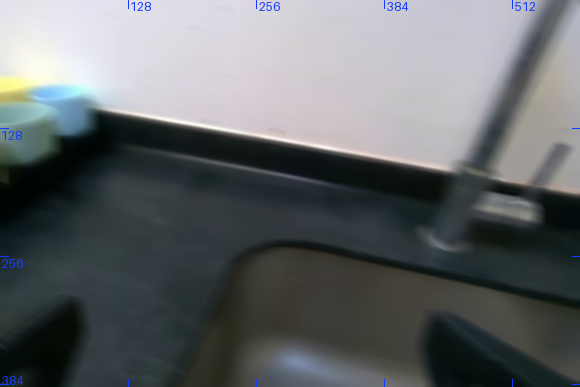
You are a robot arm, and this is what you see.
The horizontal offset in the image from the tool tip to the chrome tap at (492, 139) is 8.9 inches to the right.
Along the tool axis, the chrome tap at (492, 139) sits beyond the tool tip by 10.1 inches.
